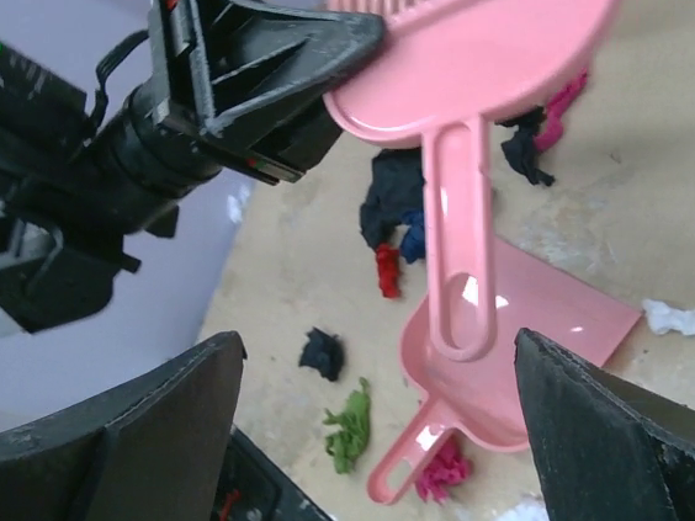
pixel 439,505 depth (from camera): 38 cm
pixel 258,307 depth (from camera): 69 cm
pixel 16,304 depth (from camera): 33 cm
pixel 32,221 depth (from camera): 30 cm
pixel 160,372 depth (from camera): 11 cm
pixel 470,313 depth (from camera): 17 cm
